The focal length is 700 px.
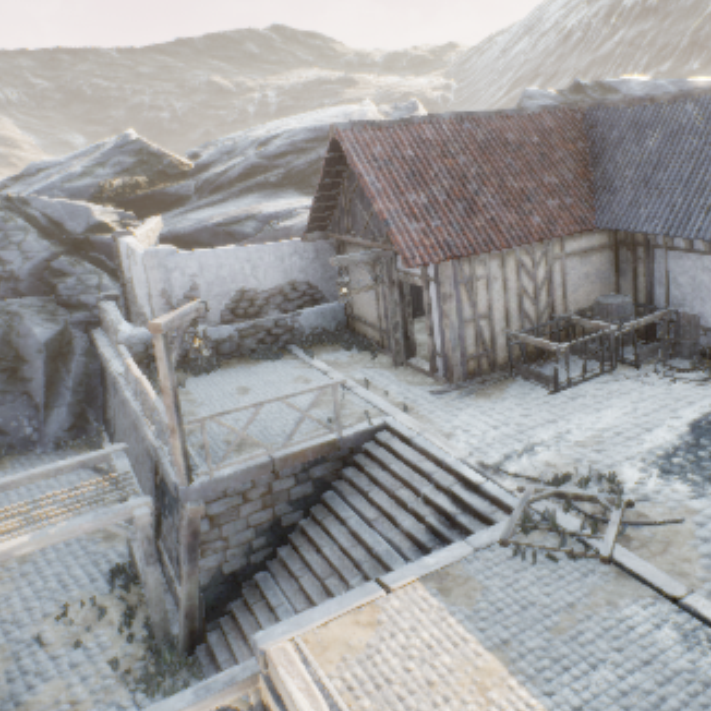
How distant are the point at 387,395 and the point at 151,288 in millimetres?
7834

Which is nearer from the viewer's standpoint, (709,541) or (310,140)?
(709,541)

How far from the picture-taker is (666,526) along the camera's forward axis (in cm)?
982

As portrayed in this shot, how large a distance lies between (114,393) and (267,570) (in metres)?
10.0

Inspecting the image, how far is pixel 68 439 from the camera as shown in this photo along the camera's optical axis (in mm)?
24251

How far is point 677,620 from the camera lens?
26.9 ft

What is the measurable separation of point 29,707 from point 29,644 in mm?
1819

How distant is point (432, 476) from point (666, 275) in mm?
7981

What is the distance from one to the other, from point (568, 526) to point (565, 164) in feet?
35.1

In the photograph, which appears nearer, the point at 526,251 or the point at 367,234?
the point at 526,251

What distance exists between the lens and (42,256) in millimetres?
25954

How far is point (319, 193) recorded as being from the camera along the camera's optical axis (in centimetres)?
1800

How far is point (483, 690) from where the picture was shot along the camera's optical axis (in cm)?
781

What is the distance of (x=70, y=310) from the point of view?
25420 mm

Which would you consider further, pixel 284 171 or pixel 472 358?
pixel 284 171

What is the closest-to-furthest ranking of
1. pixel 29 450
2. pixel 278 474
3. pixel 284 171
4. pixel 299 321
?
pixel 278 474 < pixel 299 321 < pixel 29 450 < pixel 284 171

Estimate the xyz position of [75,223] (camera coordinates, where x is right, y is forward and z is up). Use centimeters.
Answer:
(-1040, 2721, 516)

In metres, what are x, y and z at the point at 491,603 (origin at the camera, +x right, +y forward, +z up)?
(1.75, 9.03, -3.00)

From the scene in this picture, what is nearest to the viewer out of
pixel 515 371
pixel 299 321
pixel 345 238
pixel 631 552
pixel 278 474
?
pixel 631 552

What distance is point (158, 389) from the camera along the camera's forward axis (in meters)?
18.3

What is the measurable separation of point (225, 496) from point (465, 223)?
752 cm

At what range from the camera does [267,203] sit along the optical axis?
29.4 meters

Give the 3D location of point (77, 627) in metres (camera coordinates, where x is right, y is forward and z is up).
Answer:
(-5.37, 15.48, -5.21)
